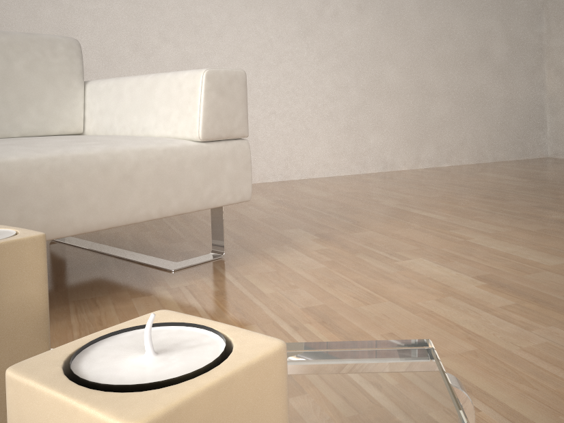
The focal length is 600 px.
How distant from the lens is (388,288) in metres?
1.54

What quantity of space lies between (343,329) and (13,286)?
3.12 feet

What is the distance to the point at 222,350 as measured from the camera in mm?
211

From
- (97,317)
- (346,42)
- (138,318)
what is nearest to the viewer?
(138,318)

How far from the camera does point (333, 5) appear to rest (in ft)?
12.0

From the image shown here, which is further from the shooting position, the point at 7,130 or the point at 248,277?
the point at 7,130

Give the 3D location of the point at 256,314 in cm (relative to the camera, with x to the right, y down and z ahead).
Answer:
(-6, 23, 141)

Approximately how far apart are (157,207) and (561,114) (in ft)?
12.2

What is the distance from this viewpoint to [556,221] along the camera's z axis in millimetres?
2216

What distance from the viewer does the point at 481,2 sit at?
4.07 m

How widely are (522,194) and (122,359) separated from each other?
290cm

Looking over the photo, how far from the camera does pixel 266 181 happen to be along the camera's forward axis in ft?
12.1

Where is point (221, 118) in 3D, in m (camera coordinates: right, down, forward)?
(-0.17, -0.26, 1.66)

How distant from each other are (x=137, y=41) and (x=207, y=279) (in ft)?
6.68

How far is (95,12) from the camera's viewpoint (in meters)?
3.17

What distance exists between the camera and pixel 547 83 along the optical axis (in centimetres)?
437

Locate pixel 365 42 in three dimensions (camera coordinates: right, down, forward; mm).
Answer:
(545, -1101, 3785)

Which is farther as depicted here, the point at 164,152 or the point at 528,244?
the point at 528,244

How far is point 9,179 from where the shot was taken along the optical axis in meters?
1.27

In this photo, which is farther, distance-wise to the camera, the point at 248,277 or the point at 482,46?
the point at 482,46

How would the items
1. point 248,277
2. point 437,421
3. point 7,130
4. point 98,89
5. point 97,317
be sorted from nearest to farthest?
point 437,421 → point 97,317 → point 248,277 → point 7,130 → point 98,89

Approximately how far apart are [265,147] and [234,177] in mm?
1940

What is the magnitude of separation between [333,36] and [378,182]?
3.25 feet
